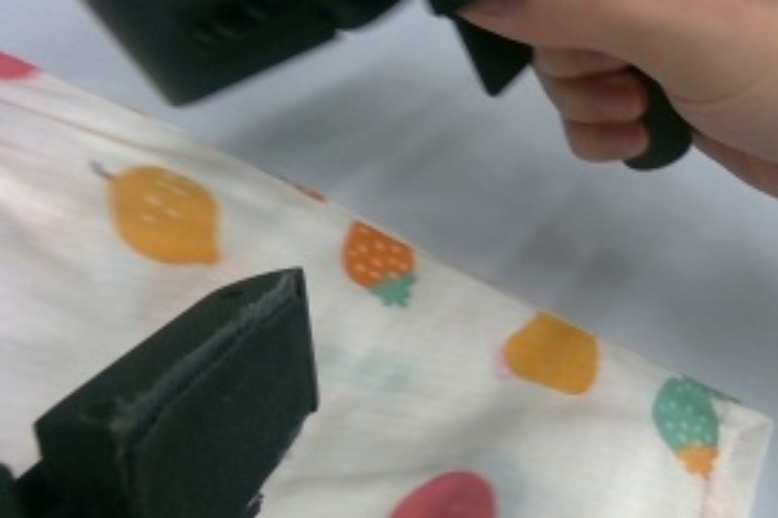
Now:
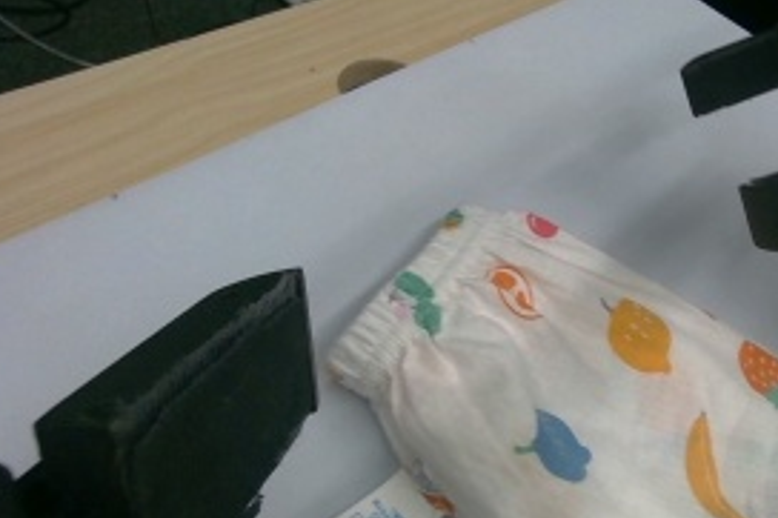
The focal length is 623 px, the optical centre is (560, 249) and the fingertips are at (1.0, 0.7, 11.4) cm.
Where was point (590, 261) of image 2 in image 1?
[85, 113]
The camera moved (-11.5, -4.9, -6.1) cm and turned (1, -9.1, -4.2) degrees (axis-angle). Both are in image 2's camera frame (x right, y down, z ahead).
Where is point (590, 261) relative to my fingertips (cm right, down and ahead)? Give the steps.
In image 1: (85, 113)
Lens distortion: small
Corrected for the turn = (85, 113) rotated by (-1, 9.1, 4.2) degrees = (236, 109)
Parallax in x = 236 - 590 = -354 px
Pixels from centre = 236 - 560 = -324 px
Depth = (focal length * move right - pixels from centre * move ahead) / parallax = (623 * (-11.5) - (-324) * (-6.1)) / (-354) = (-7164.5 - 1976.4) / (-354) = -9140.9 / (-354) = 25.8 cm
Right of the camera = (x - centre x) * depth / focal length = (590 - 560) * 25.8 / 623 = 1.2 cm
Down from the camera = (y - centre y) * depth / focal length = (261 - 249) * 25.8 / 623 = 0.5 cm
From the fingertips = (right, down, depth) - fingertips = (1.2, 0.5, 25.8) - (1.0, 0.7, 11.4) = (0.2, -0.2, 14.4) cm
Between the fingers? no
